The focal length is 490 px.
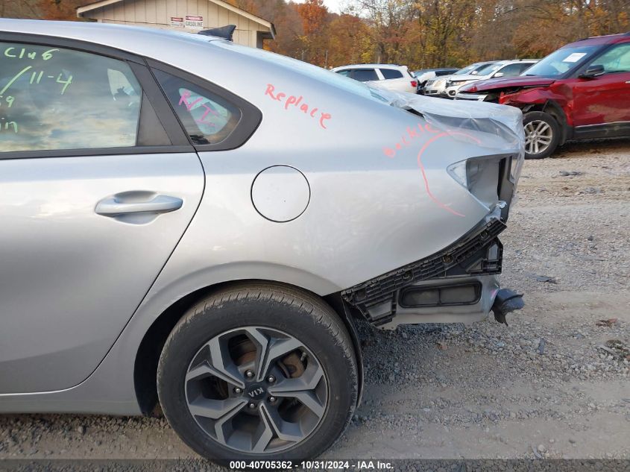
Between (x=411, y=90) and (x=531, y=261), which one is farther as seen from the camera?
(x=411, y=90)

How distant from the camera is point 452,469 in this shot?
2162 millimetres

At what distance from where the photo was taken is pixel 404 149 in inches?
79.3

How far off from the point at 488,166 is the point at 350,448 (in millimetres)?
1456

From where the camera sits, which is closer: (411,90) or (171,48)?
(171,48)

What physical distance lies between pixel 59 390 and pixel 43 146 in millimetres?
1024

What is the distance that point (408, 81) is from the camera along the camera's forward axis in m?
15.2

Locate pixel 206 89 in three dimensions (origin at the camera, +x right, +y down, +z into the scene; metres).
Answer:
(-0.45, -0.61, 2.03)

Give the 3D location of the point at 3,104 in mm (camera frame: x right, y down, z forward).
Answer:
(-1318, -558, 2068)

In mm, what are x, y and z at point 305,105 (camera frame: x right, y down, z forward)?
(-40, -541, 2027)

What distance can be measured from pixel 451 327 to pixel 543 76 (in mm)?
6963

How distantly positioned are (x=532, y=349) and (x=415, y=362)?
736 mm

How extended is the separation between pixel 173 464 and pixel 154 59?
5.84 feet

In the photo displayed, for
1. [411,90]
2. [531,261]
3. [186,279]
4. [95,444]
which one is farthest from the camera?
[411,90]

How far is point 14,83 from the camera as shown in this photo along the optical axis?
207cm

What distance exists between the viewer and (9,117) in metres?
2.06

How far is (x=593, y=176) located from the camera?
700cm

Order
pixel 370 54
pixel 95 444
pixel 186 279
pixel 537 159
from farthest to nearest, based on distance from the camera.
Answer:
1. pixel 370 54
2. pixel 537 159
3. pixel 95 444
4. pixel 186 279

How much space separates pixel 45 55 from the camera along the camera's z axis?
6.79ft

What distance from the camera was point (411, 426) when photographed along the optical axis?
243 cm

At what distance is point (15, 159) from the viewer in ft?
6.51

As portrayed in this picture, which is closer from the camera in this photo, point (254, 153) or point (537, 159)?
point (254, 153)

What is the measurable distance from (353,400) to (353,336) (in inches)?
10.4
